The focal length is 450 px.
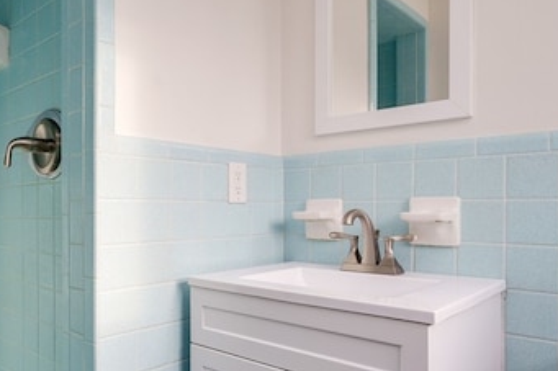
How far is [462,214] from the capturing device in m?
1.25

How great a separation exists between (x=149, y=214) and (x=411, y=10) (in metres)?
0.93

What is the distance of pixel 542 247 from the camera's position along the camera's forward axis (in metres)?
1.15

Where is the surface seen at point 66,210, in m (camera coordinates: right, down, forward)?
(-0.55, 0.06, 1.08)

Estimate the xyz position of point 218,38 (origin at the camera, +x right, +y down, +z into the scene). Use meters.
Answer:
(-0.20, -0.45, 1.39)

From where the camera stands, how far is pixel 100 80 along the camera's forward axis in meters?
1.04

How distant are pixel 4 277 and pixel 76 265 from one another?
0.89m

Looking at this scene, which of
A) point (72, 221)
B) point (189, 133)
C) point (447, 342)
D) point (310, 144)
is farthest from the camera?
point (310, 144)

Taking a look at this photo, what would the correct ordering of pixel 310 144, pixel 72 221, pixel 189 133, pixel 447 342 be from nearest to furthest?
pixel 447 342 < pixel 72 221 < pixel 189 133 < pixel 310 144

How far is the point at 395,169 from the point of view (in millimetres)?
1355

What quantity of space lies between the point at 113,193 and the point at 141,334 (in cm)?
37

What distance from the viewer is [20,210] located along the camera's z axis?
1605 mm

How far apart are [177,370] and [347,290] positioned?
52 cm

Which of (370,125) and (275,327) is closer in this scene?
(275,327)

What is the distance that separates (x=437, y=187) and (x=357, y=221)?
25 centimetres

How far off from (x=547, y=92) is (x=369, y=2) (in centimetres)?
56

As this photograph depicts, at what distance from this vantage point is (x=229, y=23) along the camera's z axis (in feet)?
4.71

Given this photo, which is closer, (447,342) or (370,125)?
(447,342)

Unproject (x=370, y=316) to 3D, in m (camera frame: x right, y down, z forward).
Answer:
(0.16, 0.25, 0.87)

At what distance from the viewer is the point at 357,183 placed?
1.42 m

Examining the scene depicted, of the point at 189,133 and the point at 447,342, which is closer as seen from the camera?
the point at 447,342

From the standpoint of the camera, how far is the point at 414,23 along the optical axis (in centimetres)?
134

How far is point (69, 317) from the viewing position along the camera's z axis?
1.07m
